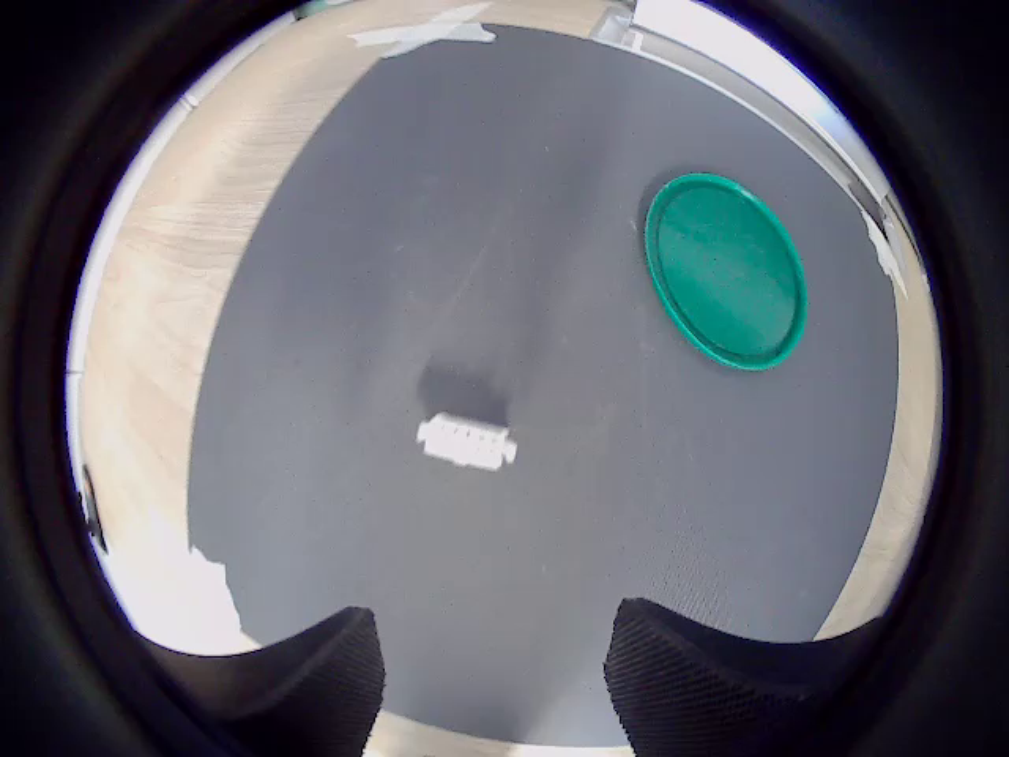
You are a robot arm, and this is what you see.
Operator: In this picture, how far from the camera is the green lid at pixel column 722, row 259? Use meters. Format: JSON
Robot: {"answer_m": 0.154}
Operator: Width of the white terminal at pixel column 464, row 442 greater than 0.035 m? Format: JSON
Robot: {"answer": false}
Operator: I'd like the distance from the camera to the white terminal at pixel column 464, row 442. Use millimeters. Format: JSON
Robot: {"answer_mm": 133}
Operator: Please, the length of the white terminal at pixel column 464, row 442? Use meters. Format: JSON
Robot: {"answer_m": 0.030}
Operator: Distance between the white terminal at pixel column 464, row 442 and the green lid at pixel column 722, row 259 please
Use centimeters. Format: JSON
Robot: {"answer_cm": 12.4}
